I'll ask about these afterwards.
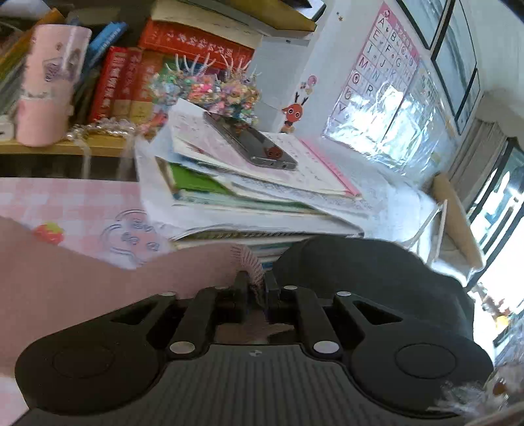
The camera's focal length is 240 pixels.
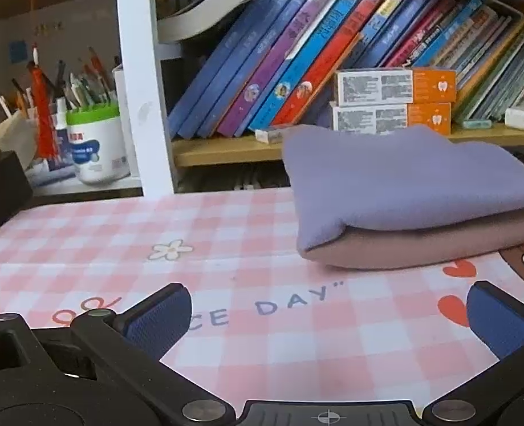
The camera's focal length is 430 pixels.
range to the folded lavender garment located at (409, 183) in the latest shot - 29.0 centimeters.
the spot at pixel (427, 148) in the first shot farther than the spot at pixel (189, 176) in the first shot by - 133.1 centimeters.
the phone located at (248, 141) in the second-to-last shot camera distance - 28.7 centimeters.
